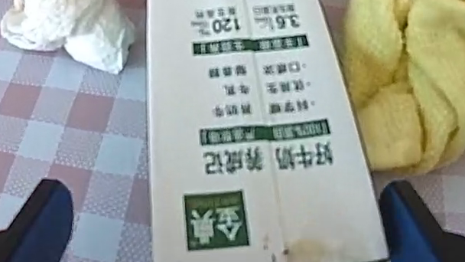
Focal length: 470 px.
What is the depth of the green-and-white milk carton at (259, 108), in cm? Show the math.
Actual size ≈ 5.1 cm
Edge pixels: (147, 114), (350, 105)
Size in the image = √((350 − 147)² + (114 − 105)²) = 203 px
Distance from the camera = focal length × actual size ÷ size in the image = 470 × 5.1 ÷ 203 = 11.8 cm
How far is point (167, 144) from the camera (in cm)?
11.0
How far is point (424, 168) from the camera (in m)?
0.126
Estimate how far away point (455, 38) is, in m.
0.123
